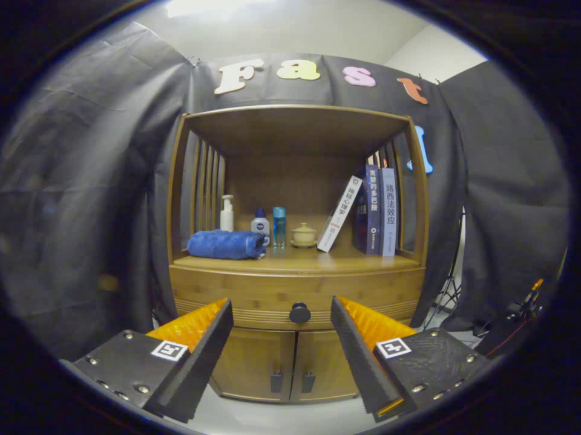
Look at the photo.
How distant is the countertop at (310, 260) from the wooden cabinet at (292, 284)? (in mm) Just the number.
116
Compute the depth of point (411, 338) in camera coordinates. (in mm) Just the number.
65
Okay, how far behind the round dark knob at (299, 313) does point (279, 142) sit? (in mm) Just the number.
287
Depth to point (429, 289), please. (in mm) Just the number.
844
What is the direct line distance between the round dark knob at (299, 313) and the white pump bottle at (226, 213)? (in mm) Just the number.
429
